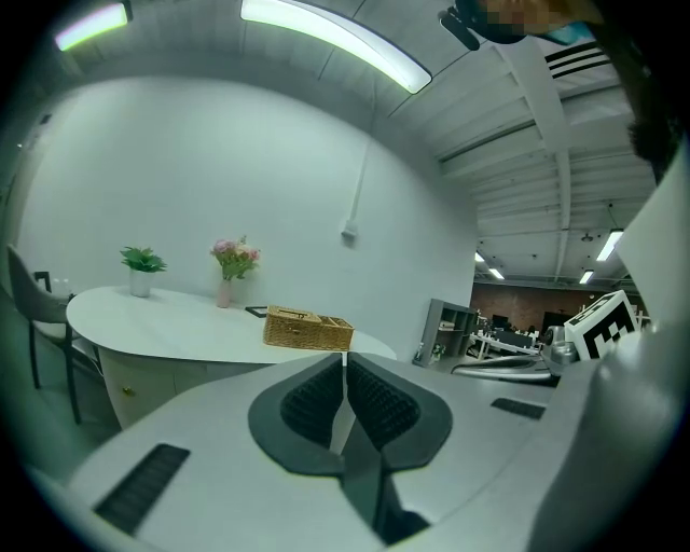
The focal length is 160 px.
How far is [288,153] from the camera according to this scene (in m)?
0.877

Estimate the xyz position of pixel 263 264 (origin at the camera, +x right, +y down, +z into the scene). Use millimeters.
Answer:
(-459, -58, 853)

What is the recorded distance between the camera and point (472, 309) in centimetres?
181.5

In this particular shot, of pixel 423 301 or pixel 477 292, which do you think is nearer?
pixel 423 301

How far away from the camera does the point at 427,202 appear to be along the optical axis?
1514 millimetres

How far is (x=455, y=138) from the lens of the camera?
1325 mm

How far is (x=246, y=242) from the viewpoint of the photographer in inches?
31.69

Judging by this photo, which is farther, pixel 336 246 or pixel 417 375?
pixel 336 246

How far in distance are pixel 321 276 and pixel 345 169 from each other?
79.5 cm

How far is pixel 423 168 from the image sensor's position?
1501mm

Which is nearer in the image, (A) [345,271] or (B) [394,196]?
(A) [345,271]

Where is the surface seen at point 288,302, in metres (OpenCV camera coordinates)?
(-0.337, 0.161, 0.921)

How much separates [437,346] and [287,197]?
1.866 meters

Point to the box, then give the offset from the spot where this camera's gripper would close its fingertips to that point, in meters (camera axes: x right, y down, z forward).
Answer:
(308, 329), offset (-0.131, 0.128, 0.412)

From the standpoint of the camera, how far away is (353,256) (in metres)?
1.117

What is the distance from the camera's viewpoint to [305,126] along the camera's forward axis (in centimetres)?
91.2

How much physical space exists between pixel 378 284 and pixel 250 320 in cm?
90.5

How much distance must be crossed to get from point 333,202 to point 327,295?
625 mm
